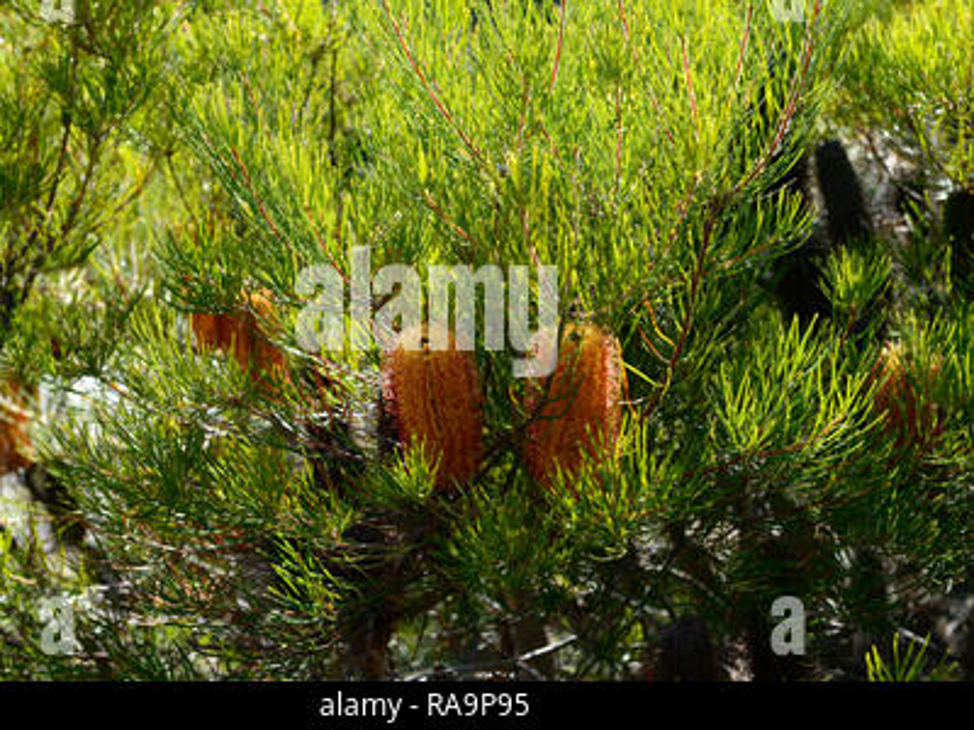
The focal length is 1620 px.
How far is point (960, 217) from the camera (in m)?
1.546
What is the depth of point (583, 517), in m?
1.230
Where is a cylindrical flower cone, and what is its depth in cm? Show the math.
Location: (434, 405)
Edge pixels: (410, 329), (463, 483)
Size in the image = √((463 - 410)² + (483 - 329)²) = 163 px
Real size ≈ 12.5 cm
Depth = focal length × real size / size in the image = 1620 × 12.5 / 163 = 124.2 cm
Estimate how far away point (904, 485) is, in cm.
136.5
